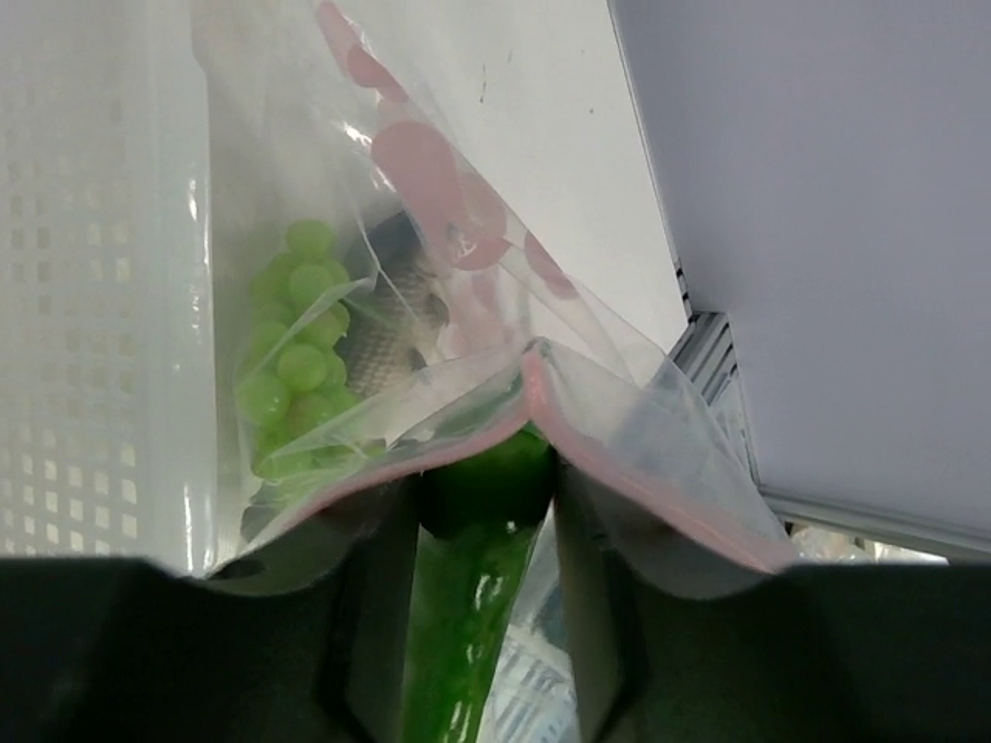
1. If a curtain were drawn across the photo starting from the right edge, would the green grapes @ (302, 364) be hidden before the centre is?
no
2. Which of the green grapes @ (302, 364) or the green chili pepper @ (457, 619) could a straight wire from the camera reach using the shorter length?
the green chili pepper
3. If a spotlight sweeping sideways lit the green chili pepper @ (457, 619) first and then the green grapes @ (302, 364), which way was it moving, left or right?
left
